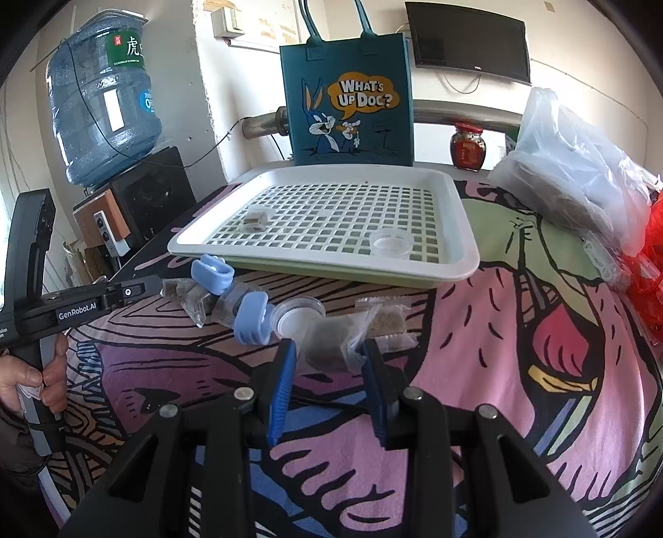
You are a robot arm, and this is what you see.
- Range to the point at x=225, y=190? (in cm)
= 46.7
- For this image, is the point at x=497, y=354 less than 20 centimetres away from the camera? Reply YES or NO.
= YES.
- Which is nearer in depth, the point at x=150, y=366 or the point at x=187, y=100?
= point at x=150, y=366
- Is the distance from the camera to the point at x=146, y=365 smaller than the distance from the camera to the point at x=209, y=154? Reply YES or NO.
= YES.
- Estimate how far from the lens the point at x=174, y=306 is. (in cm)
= 22.2
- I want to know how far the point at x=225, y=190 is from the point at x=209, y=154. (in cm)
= 15.1
